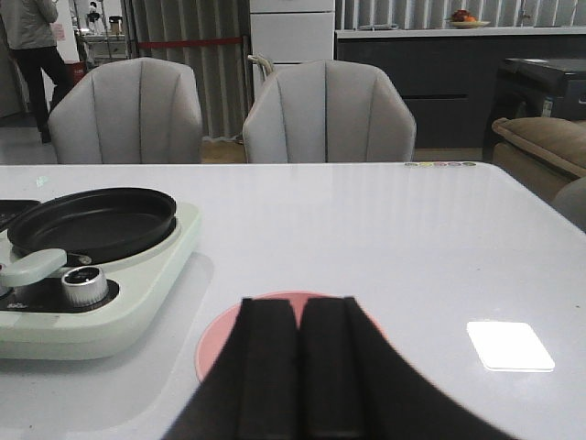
Query: please estimate depth for the surface at 42,356
Result: Around 356 mm.
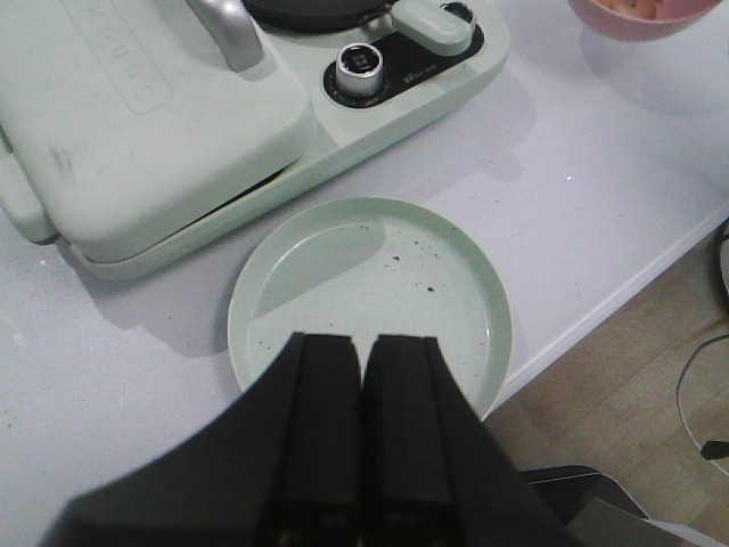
Query: please estimate depth for the pale green plate at pixel 376,286
Result: Around 391 mm.
